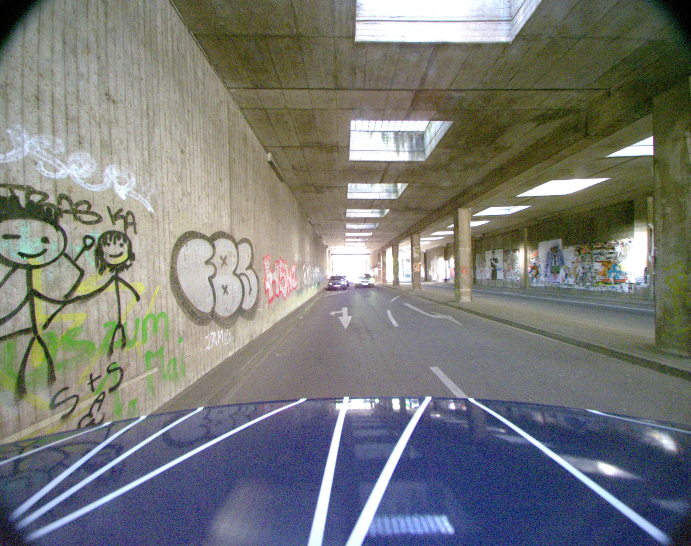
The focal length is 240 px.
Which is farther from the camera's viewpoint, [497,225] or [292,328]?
[497,225]

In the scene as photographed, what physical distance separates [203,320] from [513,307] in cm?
1158

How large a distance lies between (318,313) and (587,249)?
15.0 m

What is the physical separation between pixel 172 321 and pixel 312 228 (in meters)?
13.9

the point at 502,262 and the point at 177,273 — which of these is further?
the point at 502,262

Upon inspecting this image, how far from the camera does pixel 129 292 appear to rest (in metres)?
2.42

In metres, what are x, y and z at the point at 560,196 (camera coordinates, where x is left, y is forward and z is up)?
(-9.75, 11.06, 3.63)

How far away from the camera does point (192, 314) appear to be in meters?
3.36

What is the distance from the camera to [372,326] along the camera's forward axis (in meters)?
7.53

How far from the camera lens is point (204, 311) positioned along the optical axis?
364cm

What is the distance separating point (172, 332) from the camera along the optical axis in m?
2.99

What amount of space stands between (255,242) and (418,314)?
6.51 meters

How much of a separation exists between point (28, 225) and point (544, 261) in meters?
21.2

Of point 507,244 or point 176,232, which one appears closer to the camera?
point 176,232

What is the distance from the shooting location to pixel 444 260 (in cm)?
3185

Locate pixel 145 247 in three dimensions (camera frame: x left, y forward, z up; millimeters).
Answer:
(2181, 2632, 308)

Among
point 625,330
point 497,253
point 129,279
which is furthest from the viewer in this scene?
point 497,253

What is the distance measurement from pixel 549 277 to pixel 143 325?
20.4m

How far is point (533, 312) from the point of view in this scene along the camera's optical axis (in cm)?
913

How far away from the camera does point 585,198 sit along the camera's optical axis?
11472 mm

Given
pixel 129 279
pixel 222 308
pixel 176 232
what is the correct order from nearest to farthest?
pixel 129 279
pixel 176 232
pixel 222 308

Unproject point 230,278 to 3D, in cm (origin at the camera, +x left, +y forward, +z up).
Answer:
(218, 454, -6)

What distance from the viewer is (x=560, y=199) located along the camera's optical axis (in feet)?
37.3
